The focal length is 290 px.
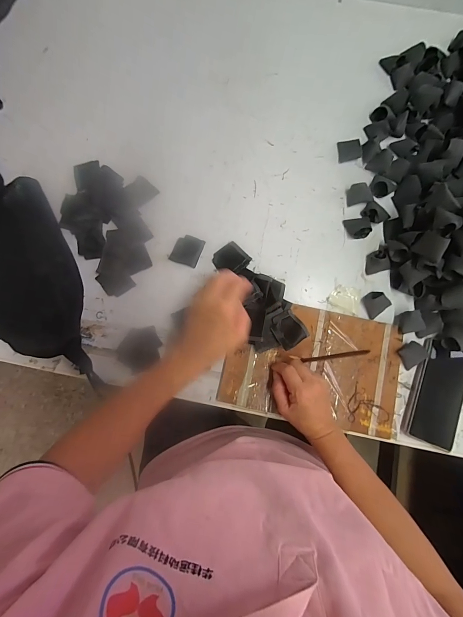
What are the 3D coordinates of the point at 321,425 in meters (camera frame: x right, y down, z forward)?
(0.127, 0.164, 0.407)

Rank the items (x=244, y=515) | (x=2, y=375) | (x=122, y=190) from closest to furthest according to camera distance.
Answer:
(x=244, y=515) < (x=122, y=190) < (x=2, y=375)

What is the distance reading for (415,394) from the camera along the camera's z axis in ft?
1.508

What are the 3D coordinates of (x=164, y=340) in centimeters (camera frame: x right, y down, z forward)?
(-11.0, 5.2, 47.9)

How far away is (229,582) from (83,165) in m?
0.620

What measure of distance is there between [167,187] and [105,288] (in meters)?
0.213

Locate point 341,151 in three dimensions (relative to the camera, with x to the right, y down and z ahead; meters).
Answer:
(0.205, -0.291, 0.539)

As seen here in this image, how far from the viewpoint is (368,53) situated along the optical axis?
0.573 metres

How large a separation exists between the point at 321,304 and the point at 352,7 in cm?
63.2

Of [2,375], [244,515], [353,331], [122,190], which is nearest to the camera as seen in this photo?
[244,515]

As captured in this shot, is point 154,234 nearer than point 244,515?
No

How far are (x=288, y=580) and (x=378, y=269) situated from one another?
1.462ft

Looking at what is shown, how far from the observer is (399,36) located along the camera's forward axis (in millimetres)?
593

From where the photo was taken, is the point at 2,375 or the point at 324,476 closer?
the point at 324,476

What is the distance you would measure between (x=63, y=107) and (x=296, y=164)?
46.1 centimetres

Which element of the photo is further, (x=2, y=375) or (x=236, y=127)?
(x=2, y=375)

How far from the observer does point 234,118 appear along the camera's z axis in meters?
0.559

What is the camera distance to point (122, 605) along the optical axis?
0.181 meters

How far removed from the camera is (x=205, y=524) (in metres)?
0.248

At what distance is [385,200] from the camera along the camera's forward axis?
52.7cm

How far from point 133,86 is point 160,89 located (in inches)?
2.17

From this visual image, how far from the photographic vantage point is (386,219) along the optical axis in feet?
1.678

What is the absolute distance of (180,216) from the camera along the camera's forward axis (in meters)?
0.518
